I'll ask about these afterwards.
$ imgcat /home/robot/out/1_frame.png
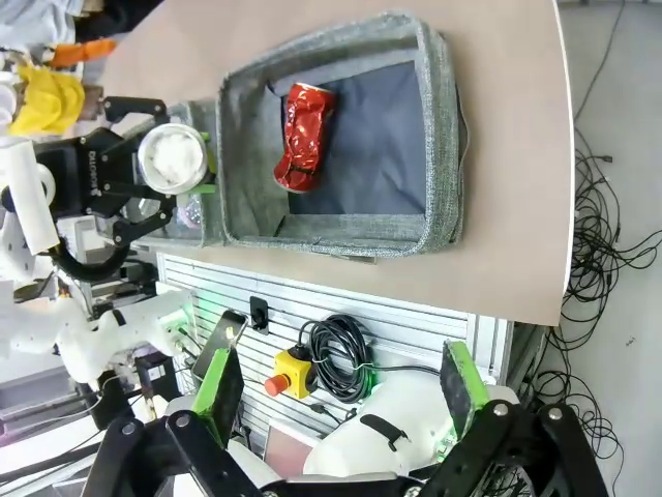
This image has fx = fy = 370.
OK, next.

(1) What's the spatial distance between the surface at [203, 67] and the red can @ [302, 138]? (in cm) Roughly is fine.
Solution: 34
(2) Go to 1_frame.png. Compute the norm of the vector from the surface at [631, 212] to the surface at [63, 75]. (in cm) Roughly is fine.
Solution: 311
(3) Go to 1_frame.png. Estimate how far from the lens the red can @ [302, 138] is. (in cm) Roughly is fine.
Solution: 42
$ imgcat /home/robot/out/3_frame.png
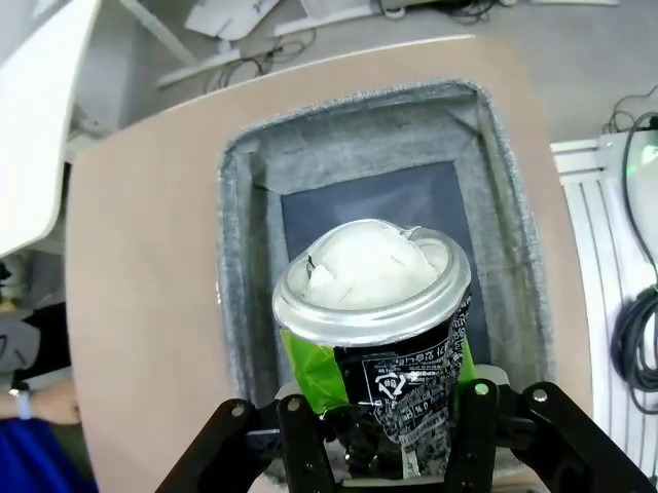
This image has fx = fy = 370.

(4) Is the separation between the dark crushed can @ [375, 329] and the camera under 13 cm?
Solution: Yep.
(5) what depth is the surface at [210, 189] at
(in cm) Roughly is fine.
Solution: 38
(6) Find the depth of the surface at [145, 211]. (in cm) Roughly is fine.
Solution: 40
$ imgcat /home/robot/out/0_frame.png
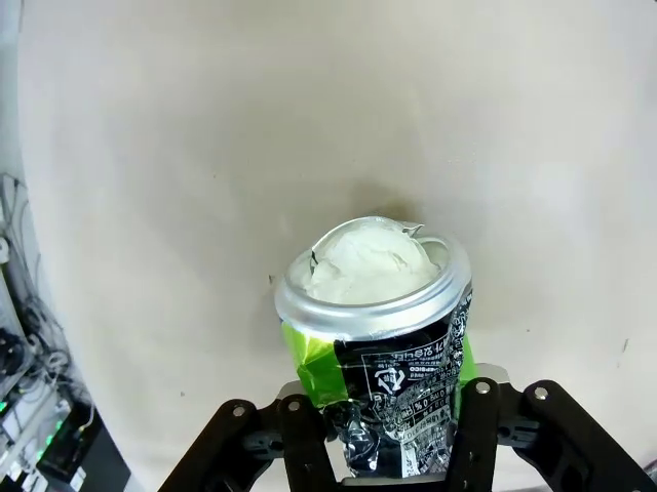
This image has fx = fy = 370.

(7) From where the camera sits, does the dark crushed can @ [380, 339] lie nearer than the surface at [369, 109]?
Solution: Yep.
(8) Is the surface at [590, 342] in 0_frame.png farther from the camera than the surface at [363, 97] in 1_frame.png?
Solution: Nope.
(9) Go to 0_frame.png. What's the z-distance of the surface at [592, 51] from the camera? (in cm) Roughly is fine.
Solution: 10
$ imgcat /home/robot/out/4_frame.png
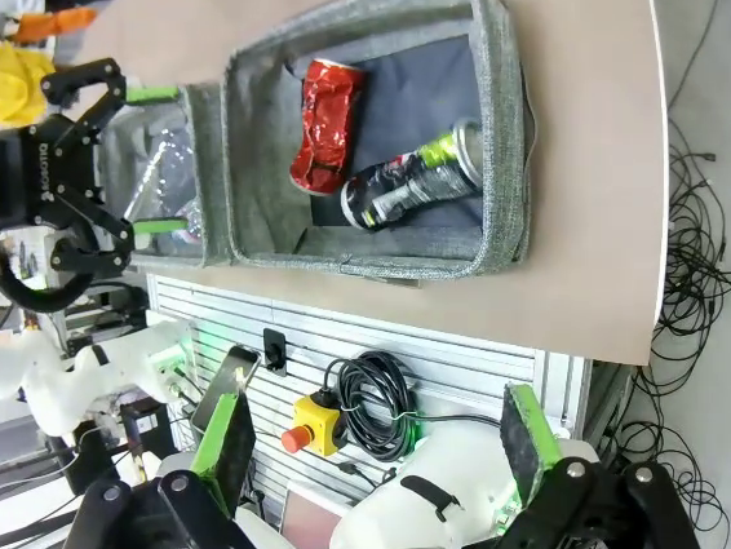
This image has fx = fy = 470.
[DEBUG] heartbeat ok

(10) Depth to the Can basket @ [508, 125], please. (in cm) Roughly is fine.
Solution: 30
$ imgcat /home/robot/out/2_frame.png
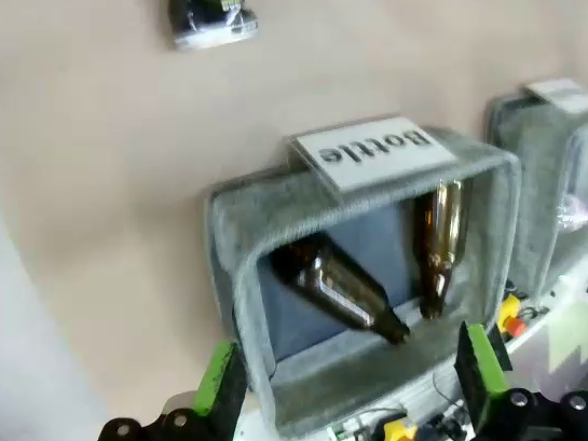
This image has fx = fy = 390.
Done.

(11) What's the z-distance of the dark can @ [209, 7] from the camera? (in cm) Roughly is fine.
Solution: 20
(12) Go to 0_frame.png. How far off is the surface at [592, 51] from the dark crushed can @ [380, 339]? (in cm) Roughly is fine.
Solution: 13
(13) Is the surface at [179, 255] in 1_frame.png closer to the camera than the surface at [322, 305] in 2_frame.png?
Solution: Nope.
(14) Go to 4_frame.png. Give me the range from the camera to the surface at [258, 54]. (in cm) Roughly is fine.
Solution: 43
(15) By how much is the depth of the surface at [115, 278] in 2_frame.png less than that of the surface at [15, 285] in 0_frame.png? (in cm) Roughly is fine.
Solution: 94
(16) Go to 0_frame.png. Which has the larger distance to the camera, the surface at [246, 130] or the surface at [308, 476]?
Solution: surface at [246, 130]
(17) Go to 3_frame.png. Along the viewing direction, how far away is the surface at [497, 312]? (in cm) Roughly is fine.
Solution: 28
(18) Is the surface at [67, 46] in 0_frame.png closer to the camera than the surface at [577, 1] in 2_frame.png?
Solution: Yep.
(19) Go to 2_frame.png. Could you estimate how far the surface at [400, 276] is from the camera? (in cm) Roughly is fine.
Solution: 42
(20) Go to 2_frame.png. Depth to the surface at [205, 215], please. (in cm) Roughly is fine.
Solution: 29
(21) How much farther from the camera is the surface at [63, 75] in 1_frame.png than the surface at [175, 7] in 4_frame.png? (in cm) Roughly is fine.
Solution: 125
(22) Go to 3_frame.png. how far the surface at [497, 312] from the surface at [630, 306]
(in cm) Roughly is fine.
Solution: 26
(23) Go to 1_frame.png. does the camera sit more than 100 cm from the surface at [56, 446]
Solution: Yep.
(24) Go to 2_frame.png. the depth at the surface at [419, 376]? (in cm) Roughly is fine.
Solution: 37
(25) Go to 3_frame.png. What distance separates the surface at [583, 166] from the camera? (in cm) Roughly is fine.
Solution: 41
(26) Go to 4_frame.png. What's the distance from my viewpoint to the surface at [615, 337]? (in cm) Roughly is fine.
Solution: 32
